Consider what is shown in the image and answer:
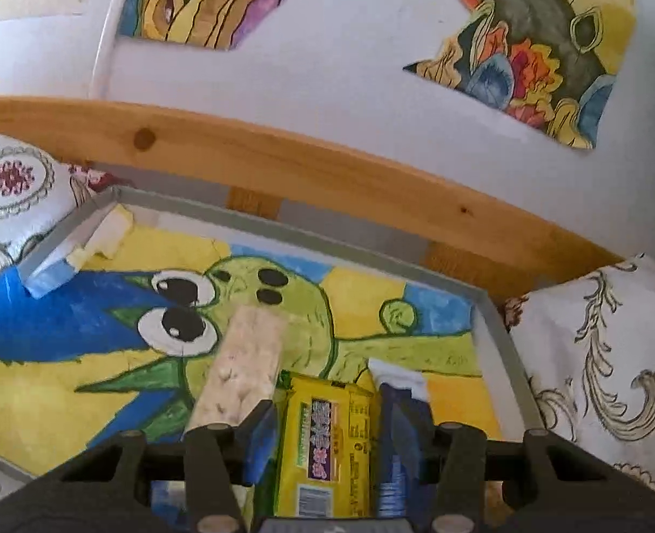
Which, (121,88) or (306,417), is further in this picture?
(121,88)

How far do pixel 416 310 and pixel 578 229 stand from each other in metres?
0.27

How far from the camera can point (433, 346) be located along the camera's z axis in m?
0.32

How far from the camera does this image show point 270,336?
231mm

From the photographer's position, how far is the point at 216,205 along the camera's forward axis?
0.34 meters

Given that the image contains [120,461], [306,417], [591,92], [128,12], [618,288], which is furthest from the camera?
[591,92]

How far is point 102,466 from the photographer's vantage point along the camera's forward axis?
0.07 m

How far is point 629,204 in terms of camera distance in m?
0.41

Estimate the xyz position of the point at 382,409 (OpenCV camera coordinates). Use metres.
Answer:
(0.033, 0.085, 0.227)

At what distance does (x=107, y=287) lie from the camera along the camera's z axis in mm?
264

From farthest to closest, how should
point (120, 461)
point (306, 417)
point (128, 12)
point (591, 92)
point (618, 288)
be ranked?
point (591, 92) → point (128, 12) → point (618, 288) → point (306, 417) → point (120, 461)

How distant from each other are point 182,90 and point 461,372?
0.37m

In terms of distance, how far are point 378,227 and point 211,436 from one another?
0.933 feet

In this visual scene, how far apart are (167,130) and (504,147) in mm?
335

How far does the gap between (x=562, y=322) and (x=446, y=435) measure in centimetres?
24.7

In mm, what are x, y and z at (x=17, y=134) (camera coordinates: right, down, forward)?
(-298, -138, 286)

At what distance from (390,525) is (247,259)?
29.5 cm

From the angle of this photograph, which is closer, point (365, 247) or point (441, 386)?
point (441, 386)

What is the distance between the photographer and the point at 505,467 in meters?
0.08

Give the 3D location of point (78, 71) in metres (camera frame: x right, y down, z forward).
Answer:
(-0.266, -0.218, 0.333)

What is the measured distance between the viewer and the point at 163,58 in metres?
0.34

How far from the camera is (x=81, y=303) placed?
0.790 ft
